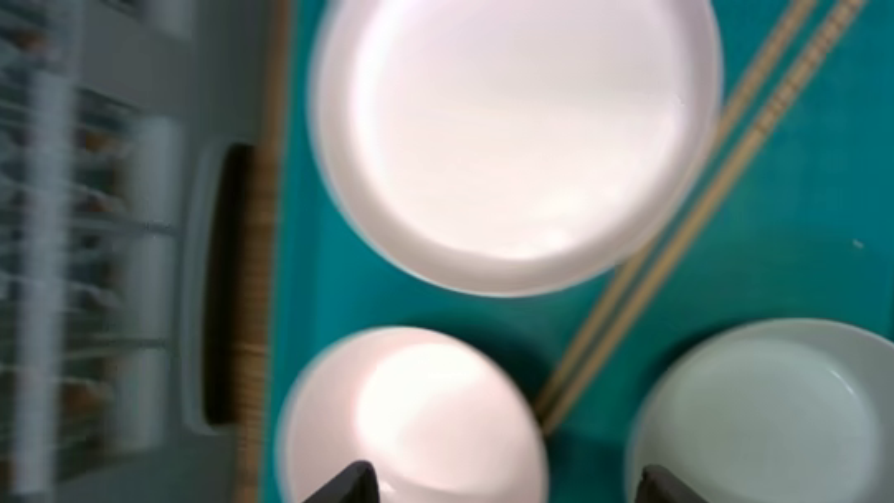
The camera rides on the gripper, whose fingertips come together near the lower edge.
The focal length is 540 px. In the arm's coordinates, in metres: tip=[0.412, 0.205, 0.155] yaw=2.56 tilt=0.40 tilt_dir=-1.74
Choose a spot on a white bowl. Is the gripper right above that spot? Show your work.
White bowl: at (800, 421)
Where the gripper would land: (564, 348)
Error right in the image ≈ 0.104 m
Error up in the image ≈ -0.027 m
Image right, in the arm's axes = (cos(yaw), sin(yaw)) = (cos(2.56), sin(2.56)) = (-0.836, 0.549)
Image up, in the arm's axes = (-sin(yaw), cos(yaw)) = (-0.549, -0.836)
Move = error right * image right + error up * image up = 0.104 * (-0.836, 0.549) + (-0.027) * (-0.549, -0.836) = (-0.072, 0.080) m
New position = tip + move = (0.412, 0.205) + (-0.072, 0.080) = (0.340, 0.285) m
Distance to move = sqrt((-0.072)^2 + 0.080^2) = 0.108 m
Lined up (within 0.02 m)? 0.108 >= 0.02, so no
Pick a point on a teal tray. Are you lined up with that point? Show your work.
Teal tray: at (830, 242)
Where the gripper would land: (564, 348)
Error right in the image ≈ 0.115 m
Error up in the image ≈ 0.051 m
Image right, in the arm's axes = (cos(yaw), sin(yaw)) = (cos(2.56), sin(2.56)) = (-0.836, 0.549)
Image up, in the arm's axes = (-sin(yaw), cos(yaw)) = (-0.549, -0.836)
Move = error right * image right + error up * image up = 0.115 * (-0.836, 0.549) + 0.051 * (-0.549, -0.836) = (-0.124, 0.020) m
New position = tip + move = (0.412, 0.205) + (-0.124, 0.020) = (0.288, 0.225) m
Distance to move = sqrt((-0.124)^2 + 0.020^2) = 0.126 m
Lined up (within 0.02 m)? 0.126 >= 0.02, so no
